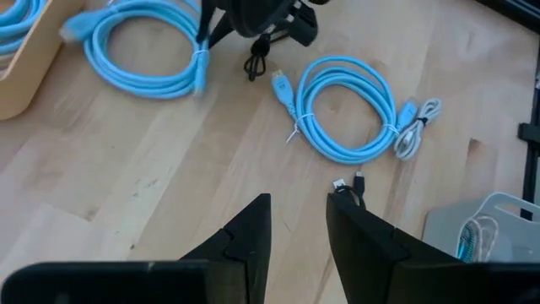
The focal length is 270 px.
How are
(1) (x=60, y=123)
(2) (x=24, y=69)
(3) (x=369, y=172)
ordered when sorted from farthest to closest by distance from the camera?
(3) (x=369, y=172), (1) (x=60, y=123), (2) (x=24, y=69)

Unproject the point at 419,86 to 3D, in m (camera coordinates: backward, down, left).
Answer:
(-0.384, -0.097, -0.209)

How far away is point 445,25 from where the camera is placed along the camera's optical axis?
16.84 inches

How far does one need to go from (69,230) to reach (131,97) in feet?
0.472

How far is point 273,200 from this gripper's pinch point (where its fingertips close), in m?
0.192

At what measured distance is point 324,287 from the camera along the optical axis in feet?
0.940

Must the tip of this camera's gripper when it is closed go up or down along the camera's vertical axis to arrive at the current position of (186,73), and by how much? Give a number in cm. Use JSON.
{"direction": "up", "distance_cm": 10.8}

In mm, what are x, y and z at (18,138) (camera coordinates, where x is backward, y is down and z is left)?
(-262, -16, 247)

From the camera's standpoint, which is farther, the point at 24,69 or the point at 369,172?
the point at 369,172

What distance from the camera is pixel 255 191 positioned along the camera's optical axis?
0.977ft

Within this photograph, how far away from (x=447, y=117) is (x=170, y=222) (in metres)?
0.383

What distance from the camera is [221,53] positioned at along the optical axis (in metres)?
0.332

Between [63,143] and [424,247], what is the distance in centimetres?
32.1

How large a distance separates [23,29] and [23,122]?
0.087m

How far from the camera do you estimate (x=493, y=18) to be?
0.455 m

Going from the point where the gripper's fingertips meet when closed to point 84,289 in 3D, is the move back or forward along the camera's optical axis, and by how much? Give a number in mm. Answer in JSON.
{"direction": "back", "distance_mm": 73}

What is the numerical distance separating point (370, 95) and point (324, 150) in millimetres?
107

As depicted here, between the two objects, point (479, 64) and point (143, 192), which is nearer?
point (143, 192)

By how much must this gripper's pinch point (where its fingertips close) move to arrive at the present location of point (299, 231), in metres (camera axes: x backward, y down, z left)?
(-0.187, 0.064, -0.019)

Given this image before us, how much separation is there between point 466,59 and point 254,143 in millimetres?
362

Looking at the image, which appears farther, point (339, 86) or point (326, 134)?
point (339, 86)

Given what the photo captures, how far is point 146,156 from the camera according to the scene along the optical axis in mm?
283

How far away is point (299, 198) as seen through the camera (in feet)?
1.005

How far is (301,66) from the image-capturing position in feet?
1.152

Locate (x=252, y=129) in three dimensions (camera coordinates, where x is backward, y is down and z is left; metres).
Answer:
(-0.315, -0.029, 0.023)

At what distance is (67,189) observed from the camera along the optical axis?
26.0 centimetres

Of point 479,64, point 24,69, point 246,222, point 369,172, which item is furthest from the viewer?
point 479,64
